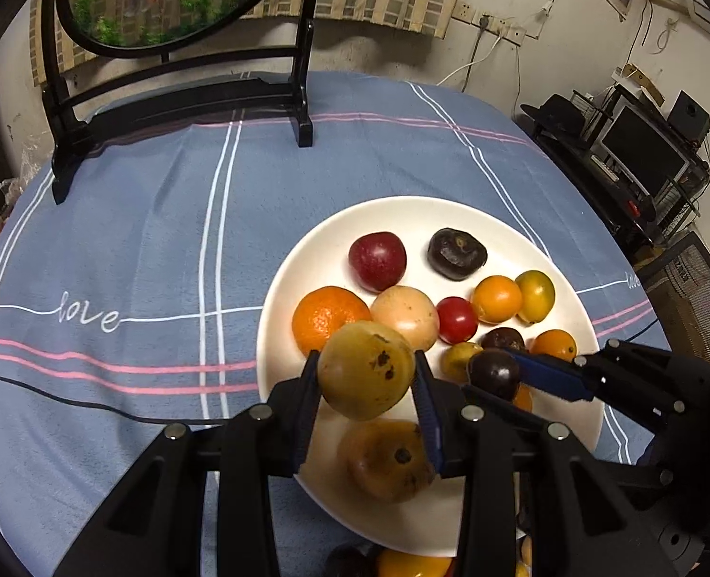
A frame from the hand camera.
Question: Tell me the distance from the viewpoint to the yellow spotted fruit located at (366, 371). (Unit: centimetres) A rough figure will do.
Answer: 9cm

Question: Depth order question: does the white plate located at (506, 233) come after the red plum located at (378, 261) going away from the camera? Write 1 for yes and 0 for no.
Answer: 1

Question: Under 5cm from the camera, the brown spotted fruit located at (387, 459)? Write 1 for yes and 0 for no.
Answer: 0

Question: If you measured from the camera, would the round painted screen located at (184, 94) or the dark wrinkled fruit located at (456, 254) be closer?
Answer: the dark wrinkled fruit

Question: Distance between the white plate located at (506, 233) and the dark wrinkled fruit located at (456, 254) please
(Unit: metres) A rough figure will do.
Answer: 0.07m

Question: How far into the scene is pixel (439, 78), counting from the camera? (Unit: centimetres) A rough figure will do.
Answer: 85cm

